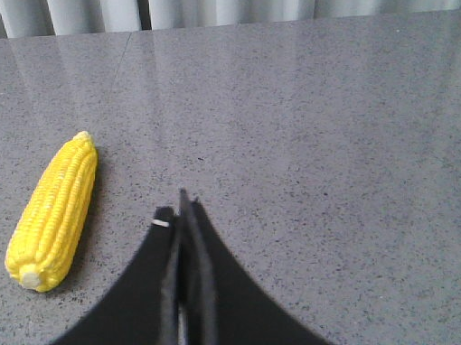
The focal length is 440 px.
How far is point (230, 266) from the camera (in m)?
0.083
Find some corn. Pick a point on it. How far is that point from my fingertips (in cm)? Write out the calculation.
Where the fingertips would meet: pixel (184, 239), depth ≈ 11.7 cm
Corn: pixel (44, 240), depth ≈ 32.7 cm
Forward = object depth - fingertip depth = 32.7 - 11.7 = 21.0 cm
Right of the fingertips ≈ -9.7 cm
Down from the fingertips ≈ 5.8 cm
Distance = sqrt(forward^2 + right^2 + down^2) = sqrt(21.0^2 + (-9.7)^2 + 5.8^2) = 23.8 cm
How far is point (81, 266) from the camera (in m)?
0.362
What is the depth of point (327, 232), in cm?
36.9
